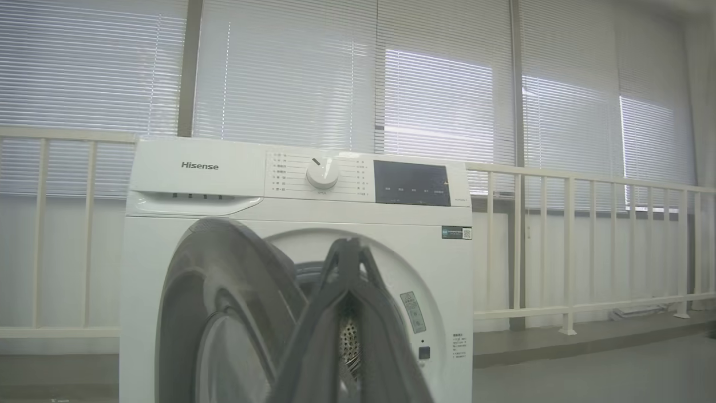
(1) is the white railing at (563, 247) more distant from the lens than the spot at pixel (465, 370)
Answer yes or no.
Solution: Yes
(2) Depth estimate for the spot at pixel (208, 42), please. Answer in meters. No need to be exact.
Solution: Approximately 1.21 m
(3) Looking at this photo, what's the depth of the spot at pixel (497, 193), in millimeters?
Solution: Approximately 1358 mm
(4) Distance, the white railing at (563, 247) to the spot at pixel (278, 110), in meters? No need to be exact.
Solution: Approximately 1.51 m
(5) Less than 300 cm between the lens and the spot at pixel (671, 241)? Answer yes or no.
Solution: Yes
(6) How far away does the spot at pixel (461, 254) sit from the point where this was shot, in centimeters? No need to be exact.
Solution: Approximately 53 cm
